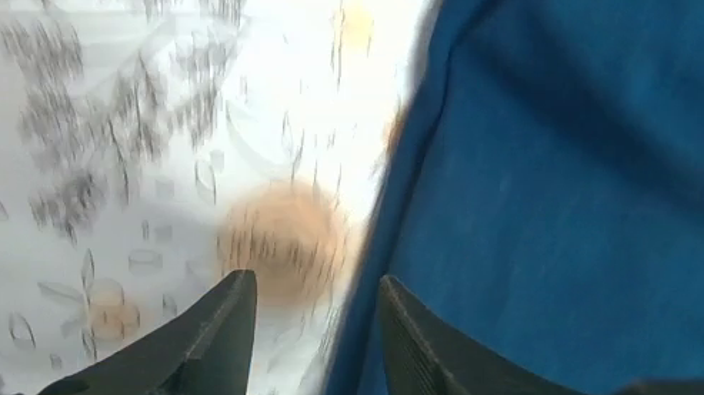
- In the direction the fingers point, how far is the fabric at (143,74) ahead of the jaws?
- 4 cm.
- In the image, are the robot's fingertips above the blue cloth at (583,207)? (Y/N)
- N.
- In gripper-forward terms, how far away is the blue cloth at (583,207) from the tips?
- 5 cm.
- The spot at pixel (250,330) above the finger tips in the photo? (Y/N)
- N.
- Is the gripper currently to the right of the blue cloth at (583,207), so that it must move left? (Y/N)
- N.
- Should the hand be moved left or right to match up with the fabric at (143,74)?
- Left.
